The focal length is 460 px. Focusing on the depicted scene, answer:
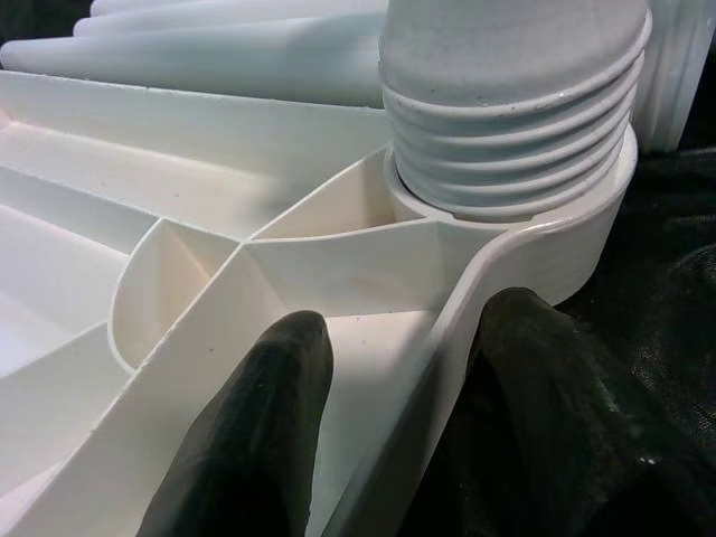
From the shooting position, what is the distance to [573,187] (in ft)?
0.320

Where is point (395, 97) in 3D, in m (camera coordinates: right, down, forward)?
(0.007, -0.035, 0.093)

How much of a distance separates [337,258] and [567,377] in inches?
2.99

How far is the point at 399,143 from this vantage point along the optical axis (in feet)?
0.341

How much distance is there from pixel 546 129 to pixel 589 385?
0.046 meters

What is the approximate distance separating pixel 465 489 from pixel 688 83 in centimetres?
13.0

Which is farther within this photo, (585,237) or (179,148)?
(179,148)

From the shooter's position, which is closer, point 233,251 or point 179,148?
point 233,251

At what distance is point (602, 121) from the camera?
86 millimetres

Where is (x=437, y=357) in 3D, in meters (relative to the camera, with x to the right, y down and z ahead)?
(0.015, 0.017, 0.087)

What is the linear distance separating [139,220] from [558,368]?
6.22 inches

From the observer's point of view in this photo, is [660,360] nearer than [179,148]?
Yes

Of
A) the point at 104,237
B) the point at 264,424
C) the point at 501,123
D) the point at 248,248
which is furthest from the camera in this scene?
the point at 104,237

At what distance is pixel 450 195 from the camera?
10.1 cm

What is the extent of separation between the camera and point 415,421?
88mm

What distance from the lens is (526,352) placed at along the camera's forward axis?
75 millimetres

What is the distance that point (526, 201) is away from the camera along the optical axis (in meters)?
0.096

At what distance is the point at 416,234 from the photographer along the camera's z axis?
0.106 m

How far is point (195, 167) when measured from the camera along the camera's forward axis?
221 mm

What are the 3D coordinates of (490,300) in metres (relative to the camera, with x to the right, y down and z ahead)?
(0.028, 0.007, 0.100)

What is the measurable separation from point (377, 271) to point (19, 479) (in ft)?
0.387

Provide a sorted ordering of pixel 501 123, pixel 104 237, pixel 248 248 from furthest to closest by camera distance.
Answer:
pixel 104 237, pixel 248 248, pixel 501 123
